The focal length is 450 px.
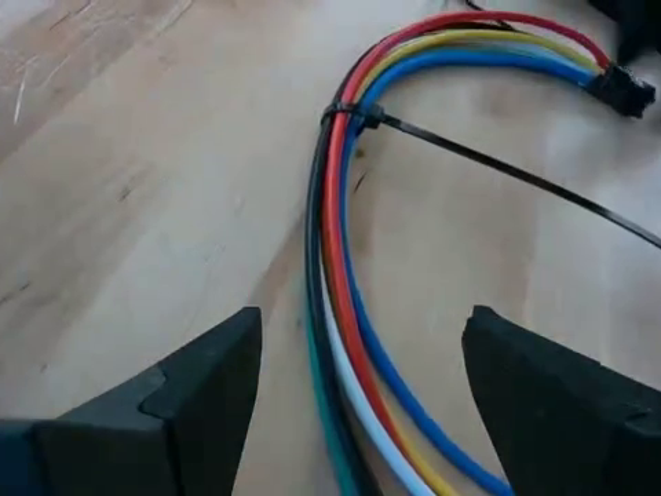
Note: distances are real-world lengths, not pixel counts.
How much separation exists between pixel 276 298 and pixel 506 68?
20.2 cm

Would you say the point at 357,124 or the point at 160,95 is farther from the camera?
the point at 357,124

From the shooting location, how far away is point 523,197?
0.211 metres

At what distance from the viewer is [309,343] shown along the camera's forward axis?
0.137 metres

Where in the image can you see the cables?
(347, 276)

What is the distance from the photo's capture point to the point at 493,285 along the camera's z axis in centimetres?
17.9

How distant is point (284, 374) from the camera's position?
130 mm

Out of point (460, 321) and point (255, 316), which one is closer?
point (255, 316)

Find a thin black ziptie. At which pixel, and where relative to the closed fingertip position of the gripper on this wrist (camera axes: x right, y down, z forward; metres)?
[521,179], offset (0.085, -0.053, 0.107)

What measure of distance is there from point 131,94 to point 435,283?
4.99 inches

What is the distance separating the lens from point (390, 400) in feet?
0.459

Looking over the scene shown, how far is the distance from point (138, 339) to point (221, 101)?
0.301ft

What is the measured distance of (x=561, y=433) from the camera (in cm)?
6.9

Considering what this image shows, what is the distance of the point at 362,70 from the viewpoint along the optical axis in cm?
19.3

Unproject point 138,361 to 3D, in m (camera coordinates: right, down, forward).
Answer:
(-0.051, 0.030, 0.116)

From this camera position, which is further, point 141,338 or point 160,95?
point 160,95

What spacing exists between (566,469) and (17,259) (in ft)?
0.430

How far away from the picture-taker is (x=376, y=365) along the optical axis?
5.59 inches

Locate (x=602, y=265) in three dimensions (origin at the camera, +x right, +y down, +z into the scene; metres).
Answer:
(0.128, 0.008, 0.213)
